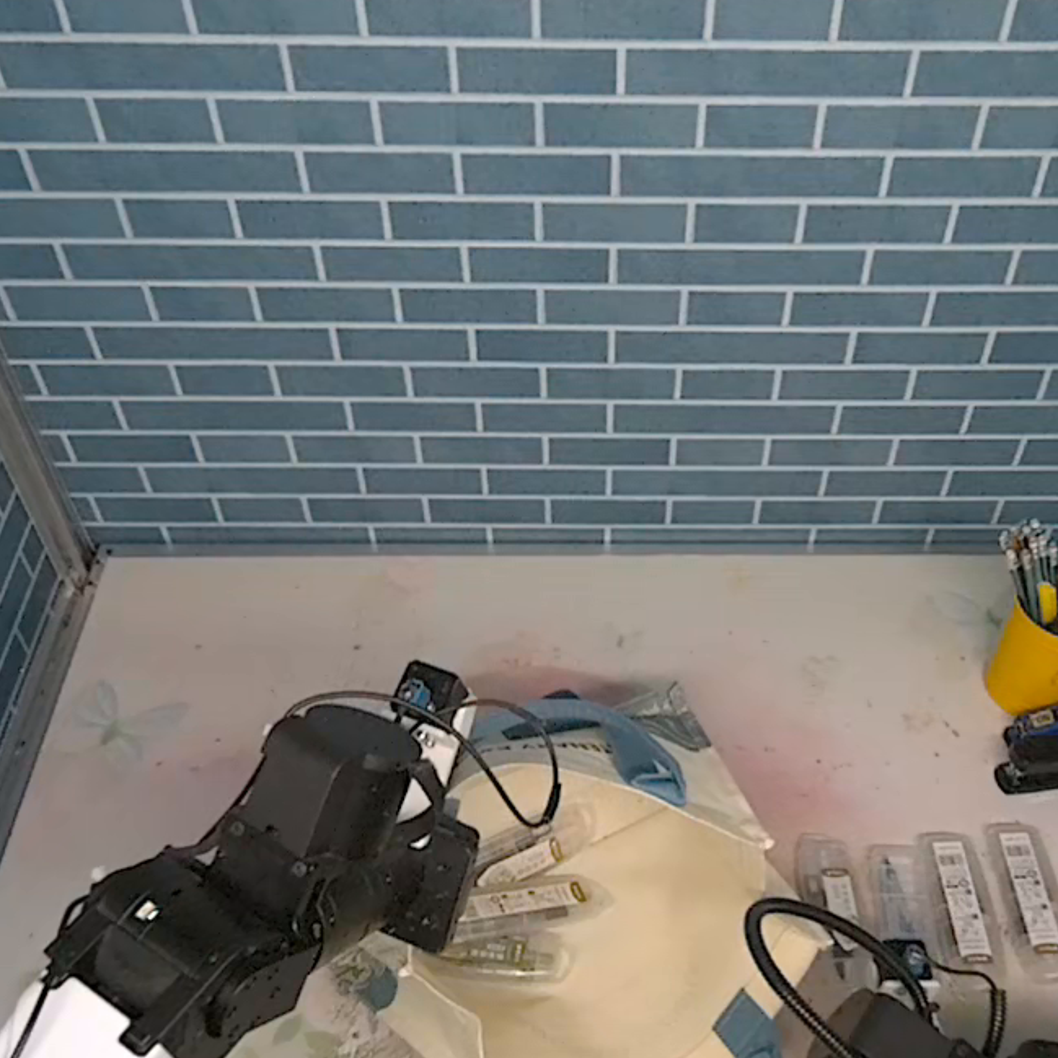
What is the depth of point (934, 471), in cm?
120.9
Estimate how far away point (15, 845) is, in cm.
102.3
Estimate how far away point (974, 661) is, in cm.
116.1
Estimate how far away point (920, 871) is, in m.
1.00
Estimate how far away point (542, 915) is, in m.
0.94
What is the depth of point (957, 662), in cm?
116.0
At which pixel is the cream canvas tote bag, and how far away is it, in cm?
(692, 965), 92.3 cm
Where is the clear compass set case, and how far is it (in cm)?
(825, 868), 99.3 cm
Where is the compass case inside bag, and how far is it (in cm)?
(491, 905), 93.3 cm
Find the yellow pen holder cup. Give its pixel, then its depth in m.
(1034, 669), 1.046 m
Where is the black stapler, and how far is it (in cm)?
(1035, 760), 103.5 cm
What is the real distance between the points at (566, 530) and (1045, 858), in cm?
57.7
